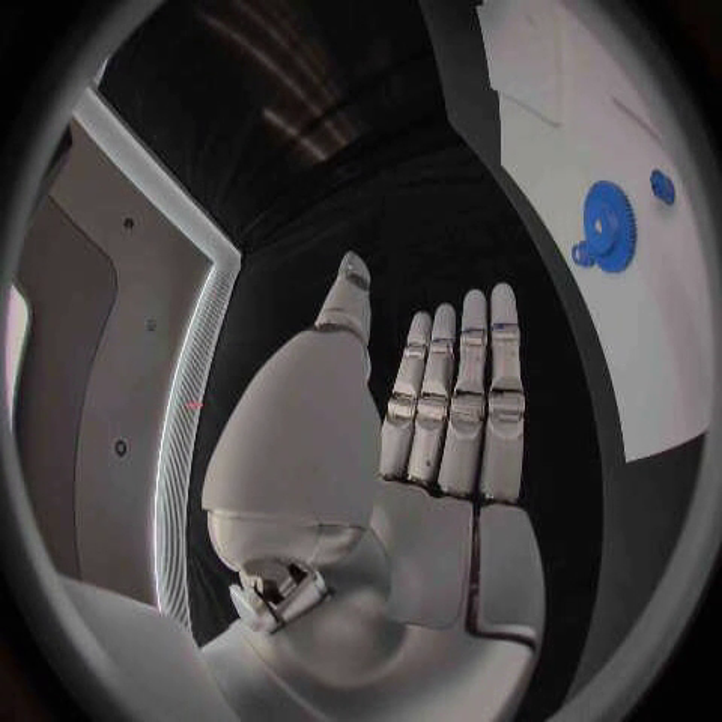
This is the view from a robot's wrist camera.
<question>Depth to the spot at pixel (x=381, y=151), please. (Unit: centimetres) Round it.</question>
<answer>approximately 98 centimetres</answer>
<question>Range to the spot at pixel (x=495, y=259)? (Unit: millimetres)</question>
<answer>approximately 631 millimetres</answer>
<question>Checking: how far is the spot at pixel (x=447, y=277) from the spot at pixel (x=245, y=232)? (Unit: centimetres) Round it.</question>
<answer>approximately 166 centimetres</answer>
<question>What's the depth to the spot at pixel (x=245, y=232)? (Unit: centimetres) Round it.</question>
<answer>approximately 146 centimetres</answer>
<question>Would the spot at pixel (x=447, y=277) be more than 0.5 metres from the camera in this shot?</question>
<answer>yes</answer>
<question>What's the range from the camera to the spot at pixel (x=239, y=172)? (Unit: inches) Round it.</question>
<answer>approximately 41 inches</answer>
